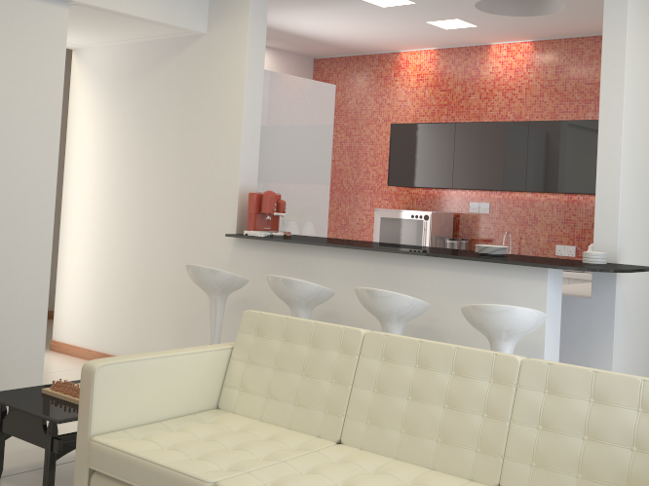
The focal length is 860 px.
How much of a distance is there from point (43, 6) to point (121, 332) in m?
2.86

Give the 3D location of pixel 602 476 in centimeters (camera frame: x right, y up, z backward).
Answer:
(98, -82, -308)

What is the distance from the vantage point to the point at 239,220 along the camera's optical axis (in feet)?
21.4

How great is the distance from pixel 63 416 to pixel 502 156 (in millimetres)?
5153

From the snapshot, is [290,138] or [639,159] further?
[290,138]

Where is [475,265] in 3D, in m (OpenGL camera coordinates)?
(0.90, -0.13, -5.15)

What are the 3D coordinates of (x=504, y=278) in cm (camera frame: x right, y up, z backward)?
(105, -20, -502)

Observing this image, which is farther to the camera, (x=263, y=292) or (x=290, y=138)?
(x=290, y=138)

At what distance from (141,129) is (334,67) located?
11.0ft

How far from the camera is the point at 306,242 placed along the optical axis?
589 cm

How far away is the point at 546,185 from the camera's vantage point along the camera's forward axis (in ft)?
25.6

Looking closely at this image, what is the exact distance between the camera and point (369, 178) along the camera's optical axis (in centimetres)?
962

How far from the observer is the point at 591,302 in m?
5.32

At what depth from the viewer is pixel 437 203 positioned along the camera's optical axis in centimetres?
902

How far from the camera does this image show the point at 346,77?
9.84 metres

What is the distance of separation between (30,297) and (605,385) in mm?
4064

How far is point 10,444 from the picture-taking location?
5.15 metres

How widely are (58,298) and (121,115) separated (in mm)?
1818

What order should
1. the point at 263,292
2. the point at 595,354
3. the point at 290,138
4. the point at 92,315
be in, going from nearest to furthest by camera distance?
1. the point at 595,354
2. the point at 263,292
3. the point at 290,138
4. the point at 92,315

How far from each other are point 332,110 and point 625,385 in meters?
4.79

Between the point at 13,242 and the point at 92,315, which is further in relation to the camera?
the point at 92,315

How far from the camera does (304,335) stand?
412 cm

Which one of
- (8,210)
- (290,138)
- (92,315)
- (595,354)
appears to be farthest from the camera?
(92,315)
